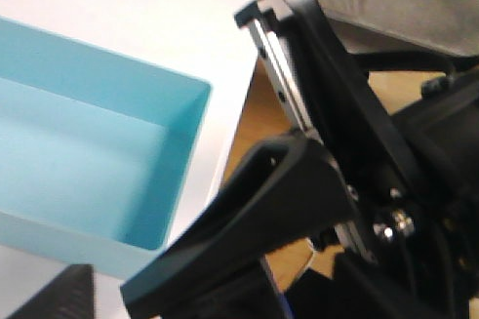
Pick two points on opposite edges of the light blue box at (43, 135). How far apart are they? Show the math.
Actual size: about 25.1 cm
Edges: (12, 246), (71, 40)
Size in the image = sqrt((71 - 12)^2 + (246 - 40)^2) = 214 px
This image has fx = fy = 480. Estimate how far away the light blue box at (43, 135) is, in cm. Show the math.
Distance from the camera = focal length * actual size / size in the image = 480 * 25.1 / 214 = 56.3 cm
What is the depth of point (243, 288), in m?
0.142
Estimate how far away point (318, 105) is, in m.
0.175
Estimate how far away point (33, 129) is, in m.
0.605
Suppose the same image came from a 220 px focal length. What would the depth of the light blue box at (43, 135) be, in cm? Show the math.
Distance from the camera = focal length * actual size / size in the image = 220 * 25.1 / 214 = 25.8 cm
